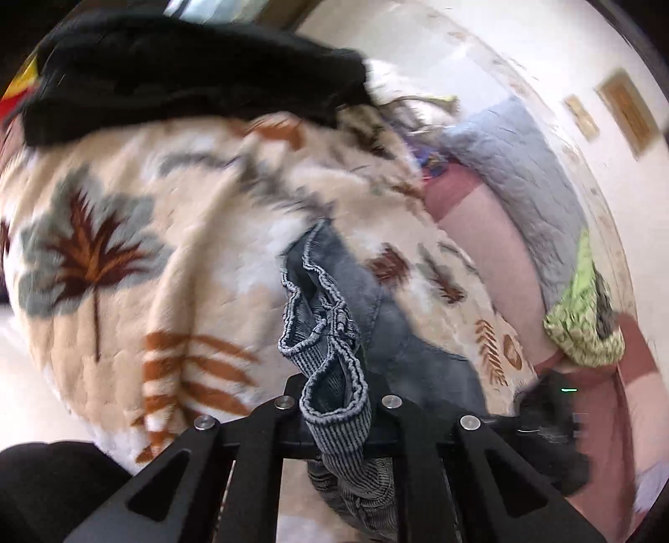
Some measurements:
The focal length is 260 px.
### I want the depth gap: how far behind the surface at x=174, y=176 is the surface at x=458, y=177? Report lengths in inches. Tell me briefly.
16.2 inches behind.

### Taking 13 inches as the threshold, is the surface at x=460, y=156 beyond it from the camera? (Y/N)
Y

### Along the viewing direction, how far away is the surface at x=151, y=109? Report lengths in inches. Tell me briefly.
I'd estimate 6.7 inches.

### Tell me how far it is between the surface at x=458, y=177 and the surface at x=438, y=210. Report lengths in inches. Tell me briefly.
About 4.5 inches, straight-line.

### From where the camera is, is the surface at x=438, y=210 the more distant one compared to the surface at x=142, y=294? (Y/N)
Y

### Estimate the distance from the camera to the surface at x=368, y=69. Report lengths in inches. Tell me briefly.
I'd say 18.1 inches.

